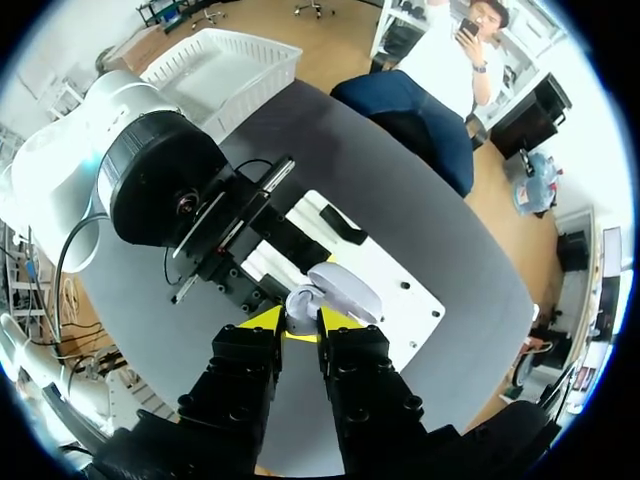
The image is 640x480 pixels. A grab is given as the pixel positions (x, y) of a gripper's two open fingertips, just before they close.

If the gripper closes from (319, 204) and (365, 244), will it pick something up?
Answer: Yes

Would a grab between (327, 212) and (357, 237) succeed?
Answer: No

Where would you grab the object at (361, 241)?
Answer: [[330, 239], [349, 216]]

